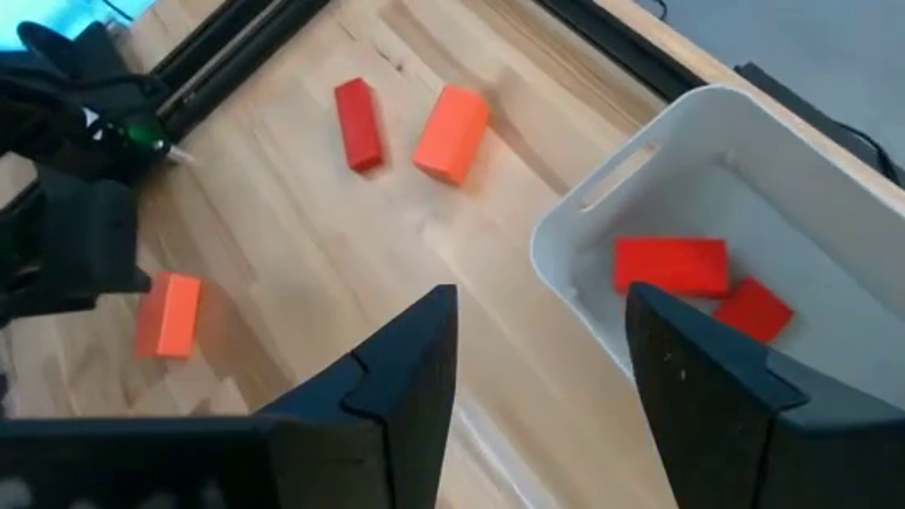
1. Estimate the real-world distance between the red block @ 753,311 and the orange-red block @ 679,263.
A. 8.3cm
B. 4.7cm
B
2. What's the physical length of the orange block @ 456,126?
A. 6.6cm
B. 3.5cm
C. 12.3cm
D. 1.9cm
A
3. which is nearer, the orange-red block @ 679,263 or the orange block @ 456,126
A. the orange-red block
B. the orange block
A
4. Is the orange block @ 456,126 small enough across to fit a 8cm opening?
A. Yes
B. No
A
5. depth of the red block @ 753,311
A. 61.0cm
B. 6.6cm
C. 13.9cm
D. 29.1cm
D
